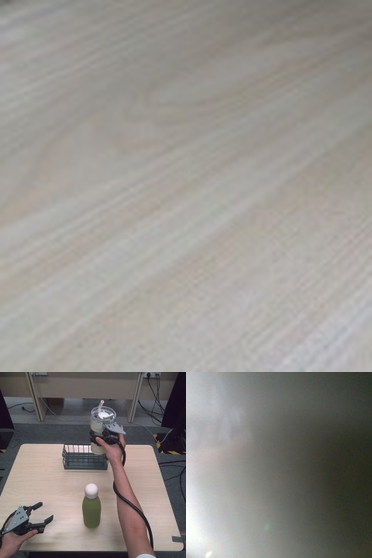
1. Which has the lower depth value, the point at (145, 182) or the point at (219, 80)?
Pretty sure it's the point at (145, 182).
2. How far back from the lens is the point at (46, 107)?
The point at (46, 107) sits about 0.292 m away.
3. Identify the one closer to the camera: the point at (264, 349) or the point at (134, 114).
The point at (264, 349) is nearer.
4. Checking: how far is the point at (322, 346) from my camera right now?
0.196 m from the camera.
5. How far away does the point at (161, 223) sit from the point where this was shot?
About 0.235 m.
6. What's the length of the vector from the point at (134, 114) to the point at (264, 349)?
My estimate is 0.122 m.
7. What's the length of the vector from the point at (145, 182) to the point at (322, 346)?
About 0.086 m.
